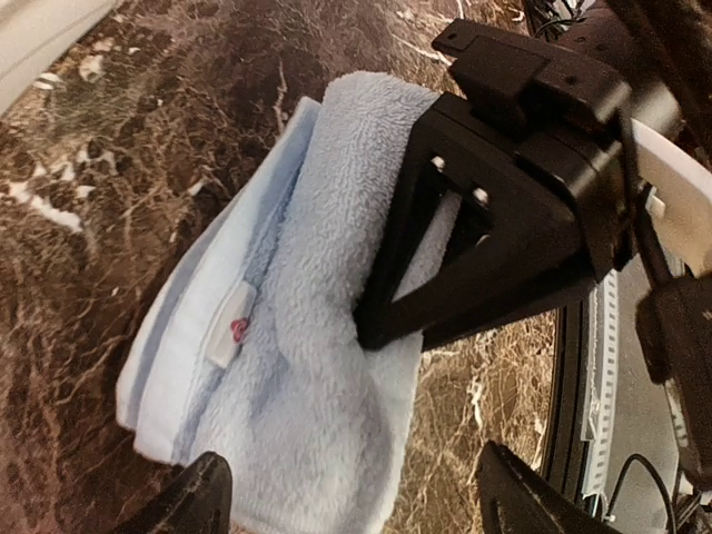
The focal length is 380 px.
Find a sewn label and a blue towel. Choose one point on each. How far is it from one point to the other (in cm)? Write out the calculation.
Sewn label: at (230, 325), depth ≈ 12.9 cm
Blue towel: at (305, 412), depth ≈ 12.0 cm
Offset across the image ≈ 3.9 cm
Depth offset = 12.9 - 12.0 = 0.9 cm
Total distance = √(offset across the image² + depth offset²) = √(3.9² + 0.9²) = 4.0 cm
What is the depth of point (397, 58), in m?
0.227
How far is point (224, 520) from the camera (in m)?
0.081
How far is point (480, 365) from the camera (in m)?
0.210
